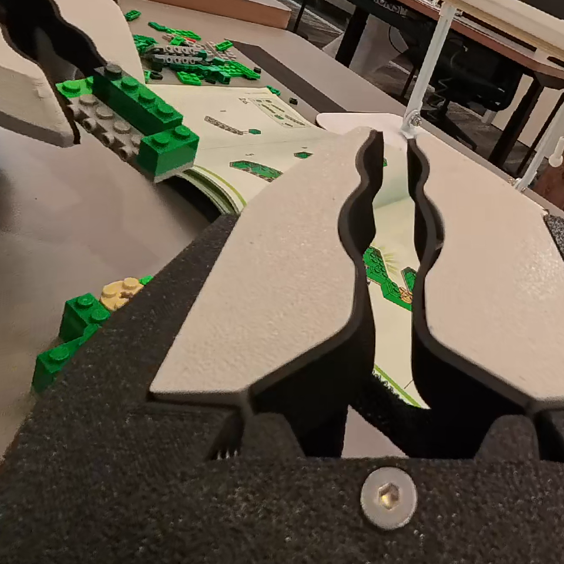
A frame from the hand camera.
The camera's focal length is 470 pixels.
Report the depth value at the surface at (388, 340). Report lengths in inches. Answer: Close to 9.2in.
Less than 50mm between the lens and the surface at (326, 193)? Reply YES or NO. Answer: NO.
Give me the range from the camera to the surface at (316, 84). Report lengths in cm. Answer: Approximately 52.7cm.
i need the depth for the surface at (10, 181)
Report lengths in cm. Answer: Somewhere near 24.7cm.
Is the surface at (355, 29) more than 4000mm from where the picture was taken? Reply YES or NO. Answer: NO.
